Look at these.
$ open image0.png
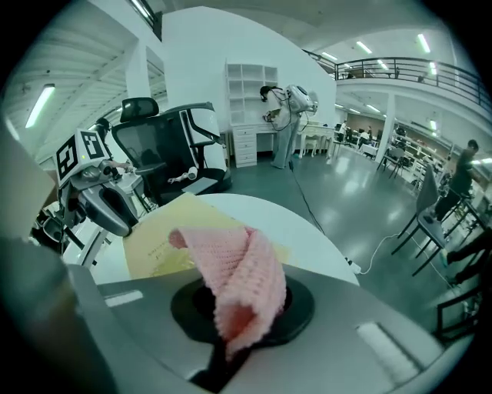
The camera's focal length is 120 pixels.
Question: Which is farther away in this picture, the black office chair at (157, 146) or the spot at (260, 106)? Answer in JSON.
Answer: {"value": "spot at (260, 106)"}

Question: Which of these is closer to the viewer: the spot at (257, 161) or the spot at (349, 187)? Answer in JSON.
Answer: {"value": "spot at (349, 187)"}

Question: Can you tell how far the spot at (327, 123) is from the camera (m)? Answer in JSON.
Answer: {"value_m": 2.38}

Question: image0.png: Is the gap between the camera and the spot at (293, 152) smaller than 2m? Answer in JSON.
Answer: {"value": false}

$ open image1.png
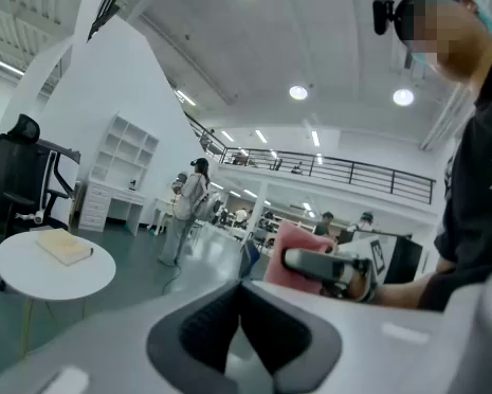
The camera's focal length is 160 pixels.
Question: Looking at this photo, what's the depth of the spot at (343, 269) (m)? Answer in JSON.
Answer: {"value_m": 0.18}

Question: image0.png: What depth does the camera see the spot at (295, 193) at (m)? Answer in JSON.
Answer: {"value_m": 1.48}

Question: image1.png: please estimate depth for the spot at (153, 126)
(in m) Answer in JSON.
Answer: {"value_m": 2.88}

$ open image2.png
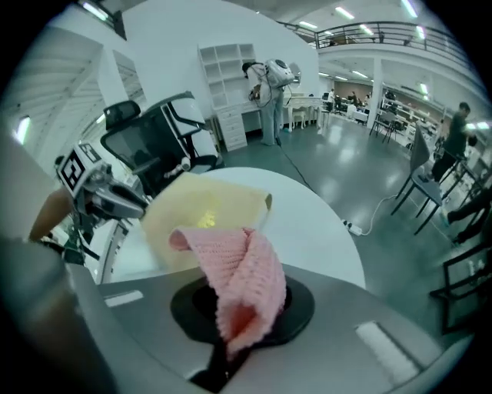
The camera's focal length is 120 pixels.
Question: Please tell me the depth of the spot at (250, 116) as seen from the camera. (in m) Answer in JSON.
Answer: {"value_m": 2.35}

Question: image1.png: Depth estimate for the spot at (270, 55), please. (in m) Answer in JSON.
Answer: {"value_m": 4.23}

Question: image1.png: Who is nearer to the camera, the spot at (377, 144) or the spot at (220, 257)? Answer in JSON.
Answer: {"value": "spot at (220, 257)"}

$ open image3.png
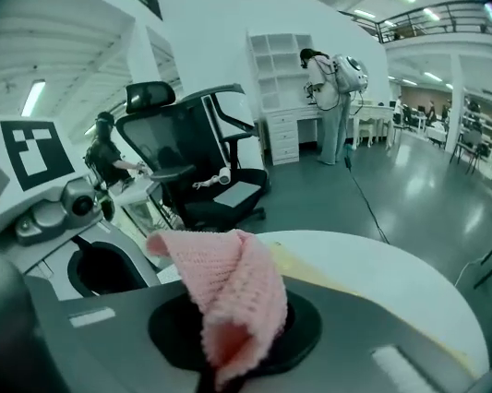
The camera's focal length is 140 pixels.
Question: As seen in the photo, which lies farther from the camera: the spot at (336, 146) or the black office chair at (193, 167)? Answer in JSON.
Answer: {"value": "spot at (336, 146)"}

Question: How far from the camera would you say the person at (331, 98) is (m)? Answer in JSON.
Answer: {"value_m": 1.28}

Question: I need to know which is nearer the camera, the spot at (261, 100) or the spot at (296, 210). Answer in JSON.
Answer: {"value": "spot at (296, 210)"}

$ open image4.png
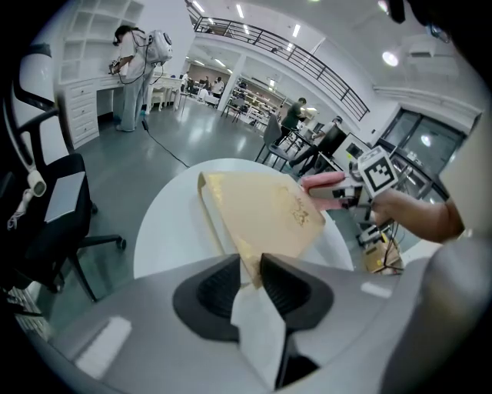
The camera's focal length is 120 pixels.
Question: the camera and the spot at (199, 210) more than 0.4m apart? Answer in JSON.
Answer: {"value": false}

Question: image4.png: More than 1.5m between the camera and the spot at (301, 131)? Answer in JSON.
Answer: {"value": true}

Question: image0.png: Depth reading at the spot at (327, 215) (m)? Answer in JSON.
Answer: {"value_m": 1.15}

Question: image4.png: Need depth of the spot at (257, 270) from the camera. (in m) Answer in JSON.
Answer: {"value_m": 0.12}

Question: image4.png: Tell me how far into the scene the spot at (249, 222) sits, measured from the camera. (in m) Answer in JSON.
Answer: {"value_m": 0.15}

